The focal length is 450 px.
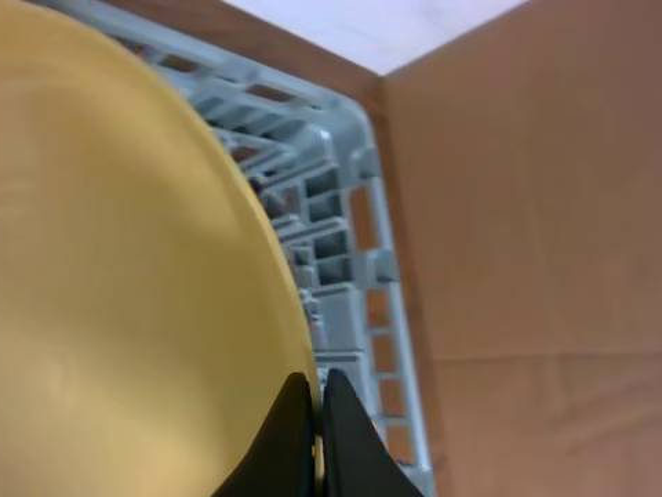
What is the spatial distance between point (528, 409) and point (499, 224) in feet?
0.711

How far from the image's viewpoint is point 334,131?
41.5cm

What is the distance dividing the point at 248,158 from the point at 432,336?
352 millimetres

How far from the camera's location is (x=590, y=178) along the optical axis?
0.488 meters

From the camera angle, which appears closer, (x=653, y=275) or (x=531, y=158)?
(x=653, y=275)

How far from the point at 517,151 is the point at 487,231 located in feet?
0.329

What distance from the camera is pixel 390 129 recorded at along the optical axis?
2.153ft

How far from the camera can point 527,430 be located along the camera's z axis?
52.6cm

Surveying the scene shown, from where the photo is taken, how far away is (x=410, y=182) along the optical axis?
63.3 cm

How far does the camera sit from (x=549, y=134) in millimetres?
515

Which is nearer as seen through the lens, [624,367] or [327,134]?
[327,134]

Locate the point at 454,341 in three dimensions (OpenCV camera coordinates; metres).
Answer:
(0.158, 0.120, 0.585)

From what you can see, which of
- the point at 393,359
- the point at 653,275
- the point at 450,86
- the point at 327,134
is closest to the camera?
the point at 393,359

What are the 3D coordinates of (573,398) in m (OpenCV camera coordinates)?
(0.262, 0.162, 0.497)

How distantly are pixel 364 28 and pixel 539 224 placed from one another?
307 mm

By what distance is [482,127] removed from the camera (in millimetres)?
568

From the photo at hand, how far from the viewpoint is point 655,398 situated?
1.479 feet

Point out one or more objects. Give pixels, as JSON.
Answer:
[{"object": "yellow plate", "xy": [51, 262]}]
